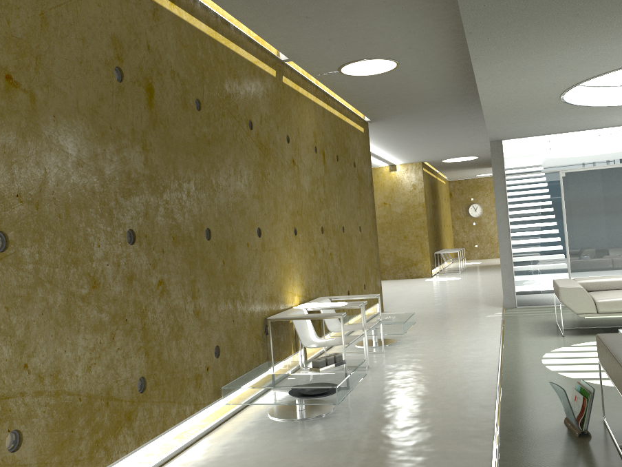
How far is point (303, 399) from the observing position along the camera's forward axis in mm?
4514

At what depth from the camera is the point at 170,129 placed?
14.1ft

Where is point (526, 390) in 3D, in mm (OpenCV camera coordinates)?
(1722, 1259, 4865)

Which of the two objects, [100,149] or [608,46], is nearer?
[100,149]

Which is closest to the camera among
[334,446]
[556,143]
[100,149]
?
[100,149]

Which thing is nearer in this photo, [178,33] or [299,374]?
[178,33]

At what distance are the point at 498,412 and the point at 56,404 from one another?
294 centimetres

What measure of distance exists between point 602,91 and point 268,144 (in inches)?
170

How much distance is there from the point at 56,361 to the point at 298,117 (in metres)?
4.54

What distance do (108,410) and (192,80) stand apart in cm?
248

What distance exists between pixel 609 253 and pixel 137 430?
314 inches

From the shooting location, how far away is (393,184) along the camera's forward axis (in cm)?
1750

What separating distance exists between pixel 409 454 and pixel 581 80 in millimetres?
4194

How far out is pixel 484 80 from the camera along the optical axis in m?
5.66

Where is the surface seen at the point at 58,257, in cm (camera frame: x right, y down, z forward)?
(-129, 12, 315)

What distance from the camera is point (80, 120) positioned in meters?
3.39

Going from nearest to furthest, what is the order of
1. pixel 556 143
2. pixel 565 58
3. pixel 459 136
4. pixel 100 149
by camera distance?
1. pixel 100 149
2. pixel 565 58
3. pixel 556 143
4. pixel 459 136

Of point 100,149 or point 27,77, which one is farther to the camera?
point 100,149

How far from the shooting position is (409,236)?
684 inches

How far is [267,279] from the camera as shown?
226 inches

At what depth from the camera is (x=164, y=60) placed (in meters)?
4.29

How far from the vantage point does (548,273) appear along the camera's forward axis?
31.4 ft

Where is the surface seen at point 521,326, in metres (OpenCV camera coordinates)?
(2.75, 1.21, 7.93)
